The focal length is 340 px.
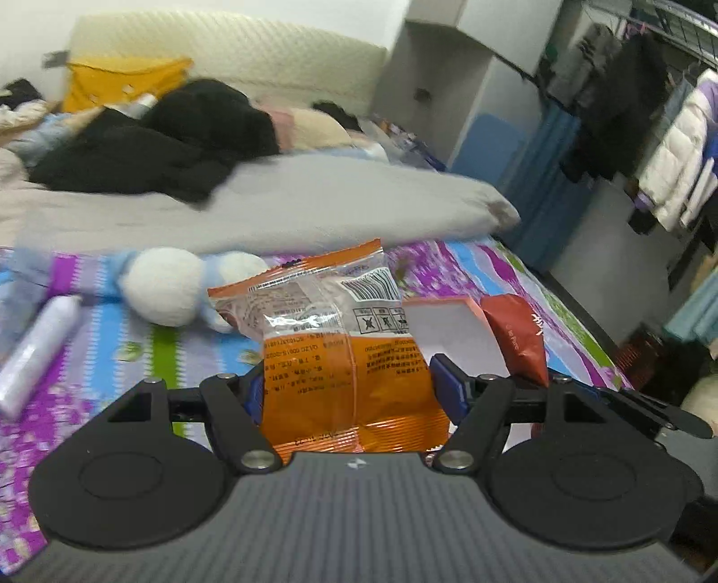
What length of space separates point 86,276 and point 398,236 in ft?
2.135

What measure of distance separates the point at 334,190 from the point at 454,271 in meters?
0.359

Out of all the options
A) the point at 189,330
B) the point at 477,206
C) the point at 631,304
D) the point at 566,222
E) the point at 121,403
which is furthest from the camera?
the point at 566,222

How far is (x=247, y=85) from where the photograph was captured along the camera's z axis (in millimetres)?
1484

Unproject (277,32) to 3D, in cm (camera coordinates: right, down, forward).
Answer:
(-42.6, -130.6, 136.5)

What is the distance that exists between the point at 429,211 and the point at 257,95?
1.266 metres

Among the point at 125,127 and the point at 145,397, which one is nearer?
the point at 145,397

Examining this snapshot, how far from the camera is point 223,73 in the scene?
1388mm

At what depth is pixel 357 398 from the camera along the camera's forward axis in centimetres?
12.8

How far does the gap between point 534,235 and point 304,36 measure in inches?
80.54

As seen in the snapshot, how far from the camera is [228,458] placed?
5.9 centimetres

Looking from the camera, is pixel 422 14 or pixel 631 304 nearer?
pixel 422 14

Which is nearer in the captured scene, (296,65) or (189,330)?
(189,330)

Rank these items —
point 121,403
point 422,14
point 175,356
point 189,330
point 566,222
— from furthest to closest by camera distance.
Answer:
point 566,222 → point 422,14 → point 189,330 → point 175,356 → point 121,403

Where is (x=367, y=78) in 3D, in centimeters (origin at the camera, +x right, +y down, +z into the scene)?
(5.4, -121.7, 175.9)

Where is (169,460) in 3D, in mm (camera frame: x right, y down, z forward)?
(-38, 36, 52)

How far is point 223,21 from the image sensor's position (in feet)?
3.954

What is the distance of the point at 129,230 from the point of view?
1.681ft

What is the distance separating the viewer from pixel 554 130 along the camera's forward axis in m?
1.952

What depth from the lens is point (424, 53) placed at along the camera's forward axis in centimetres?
177.8

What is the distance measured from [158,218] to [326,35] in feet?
5.065

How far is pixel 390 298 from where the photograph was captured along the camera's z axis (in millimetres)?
148

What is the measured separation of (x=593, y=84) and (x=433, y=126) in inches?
44.10
